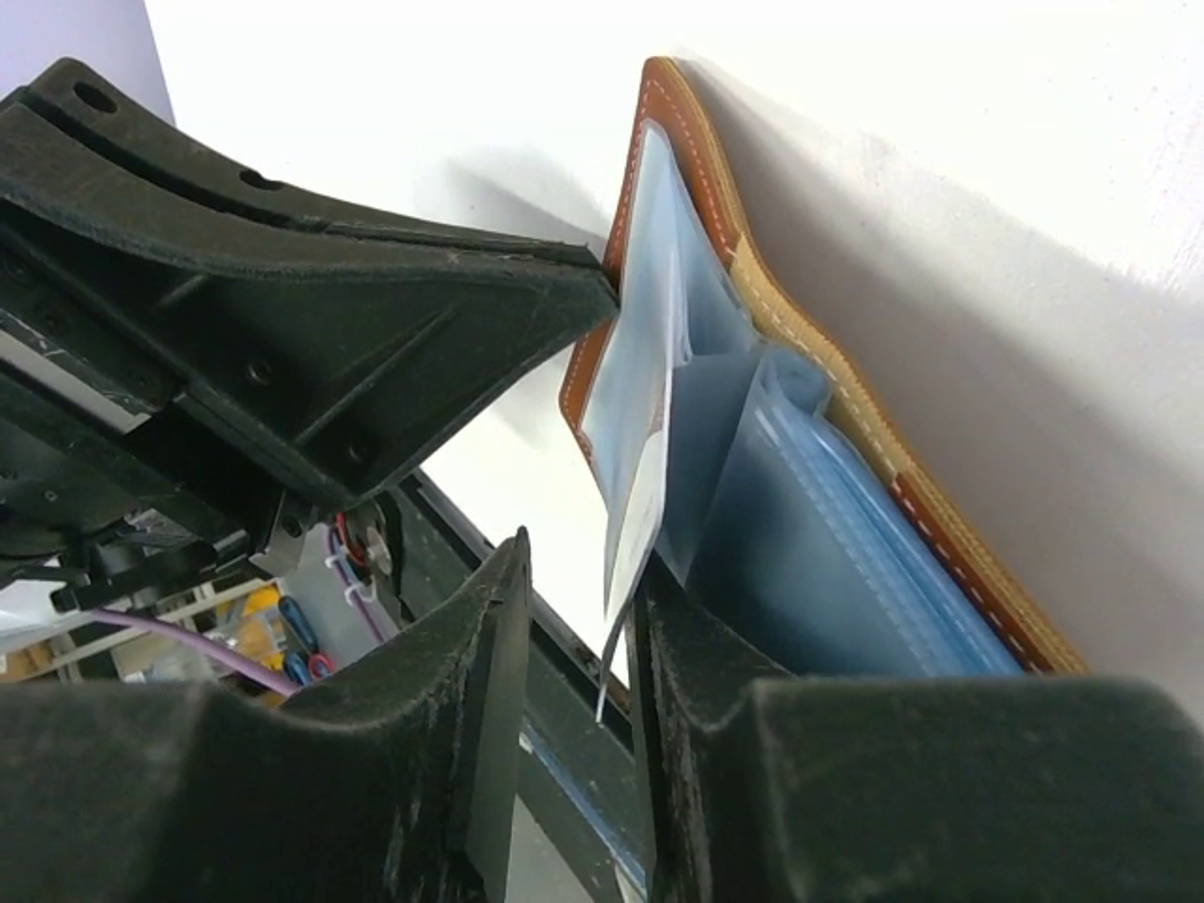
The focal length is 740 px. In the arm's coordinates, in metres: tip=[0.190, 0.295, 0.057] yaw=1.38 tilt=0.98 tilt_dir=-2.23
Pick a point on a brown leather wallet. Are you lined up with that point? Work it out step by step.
Brown leather wallet: pixel (670, 102)
Going straight down, the gripper lands at: (730, 486)
Offset right in the image ≈ -0.014 m
Offset up in the image ≈ 0.081 m
Image right, in the arm's axes = (cos(yaw), sin(yaw)) = (cos(1.38), sin(1.38)) = (0.190, 0.982)
Image up, in the arm's axes = (-sin(yaw), cos(yaw)) = (-0.982, 0.190)
Move = offset right · image right + offset up · image up = -0.014 · (0.190, 0.982) + 0.081 · (-0.982, 0.190) = (-0.082, 0.002) m
Target = tip + move = (0.190, 0.295) + (-0.082, 0.002) = (0.108, 0.297) m
Length of the move = √((-0.082)² + 0.002²) = 0.082 m
Lined up (within 0.02 m)? 0.082 ≥ 0.02, so no
